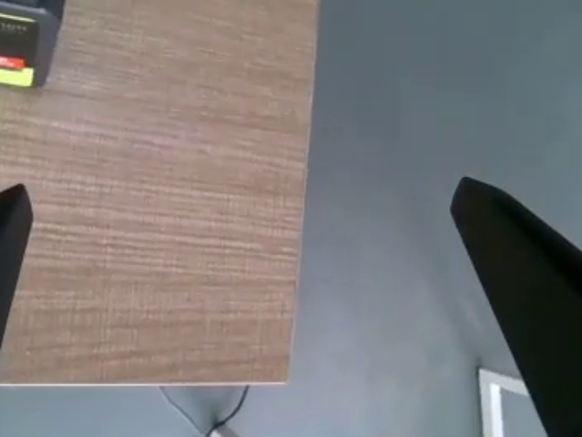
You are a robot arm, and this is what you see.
estimated depth of pixel (270, 12) ... 0.304 m
pixel (114, 106) distance from pixel (66, 262) ... 0.080 m
pixel (114, 106) vs pixel (280, 120) nearer ... pixel (114, 106)
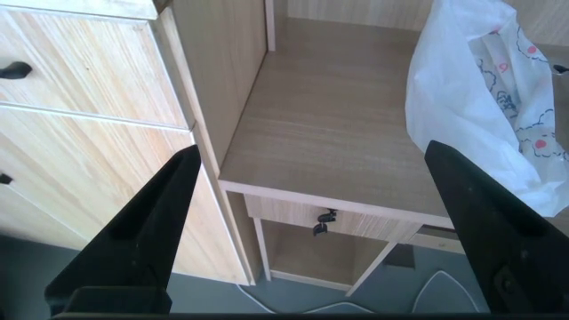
estimated depth of the keyed drawer at (322, 222) ... 0.468 m
the bag at (480, 90) distance from the keyed drawer at (322, 222) ... 0.279 m
the bag at (480, 90) vs pixel (532, 124) nearer ... the bag at (480, 90)
